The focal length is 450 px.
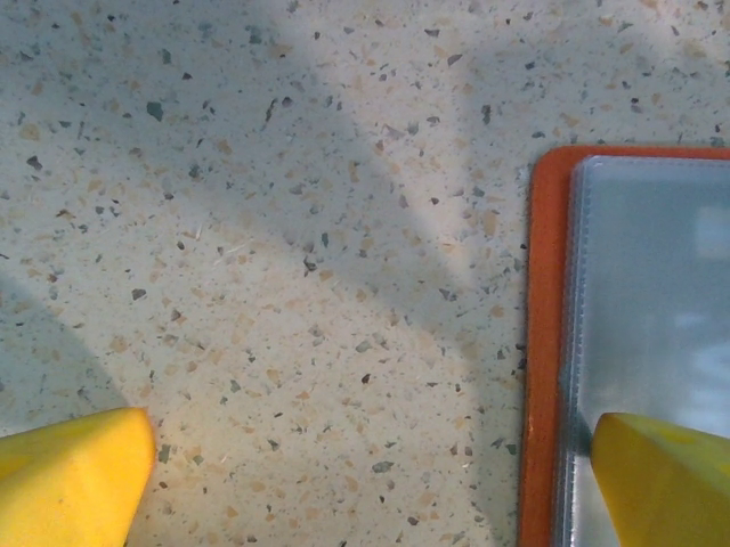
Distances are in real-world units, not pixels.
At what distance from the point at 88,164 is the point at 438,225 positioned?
0.254 feet

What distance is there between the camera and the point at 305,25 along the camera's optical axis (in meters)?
0.098

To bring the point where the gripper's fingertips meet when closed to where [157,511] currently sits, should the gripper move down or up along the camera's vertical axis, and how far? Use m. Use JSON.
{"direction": "down", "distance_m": 0.018}

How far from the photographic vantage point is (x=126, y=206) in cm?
9.6

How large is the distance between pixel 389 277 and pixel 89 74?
0.079 metres

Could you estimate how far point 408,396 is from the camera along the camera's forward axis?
0.099 m

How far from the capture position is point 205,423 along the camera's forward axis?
0.096 m

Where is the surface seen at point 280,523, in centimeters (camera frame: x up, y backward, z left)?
(-5.5, -9.7, 1.9)

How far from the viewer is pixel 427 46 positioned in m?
0.099

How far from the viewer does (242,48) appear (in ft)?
0.318

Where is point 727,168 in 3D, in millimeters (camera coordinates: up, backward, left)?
(24, -100, -82)

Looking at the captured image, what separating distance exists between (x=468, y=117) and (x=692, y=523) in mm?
84

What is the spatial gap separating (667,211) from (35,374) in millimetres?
144

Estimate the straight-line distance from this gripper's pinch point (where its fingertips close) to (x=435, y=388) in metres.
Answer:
0.018

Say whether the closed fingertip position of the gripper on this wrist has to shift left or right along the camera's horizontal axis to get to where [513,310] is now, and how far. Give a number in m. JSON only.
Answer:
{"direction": "right", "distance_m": 0.032}

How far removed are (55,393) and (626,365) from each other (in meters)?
0.126

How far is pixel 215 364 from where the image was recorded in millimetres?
96

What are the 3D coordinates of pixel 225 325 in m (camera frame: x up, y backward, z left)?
(-0.011, -0.097, 0.030)

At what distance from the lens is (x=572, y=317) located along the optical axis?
0.098m

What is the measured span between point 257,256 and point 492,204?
54mm

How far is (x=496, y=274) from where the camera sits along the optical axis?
10.0cm

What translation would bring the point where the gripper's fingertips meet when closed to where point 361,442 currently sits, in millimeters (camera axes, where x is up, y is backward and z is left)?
(-3, -5, 2)
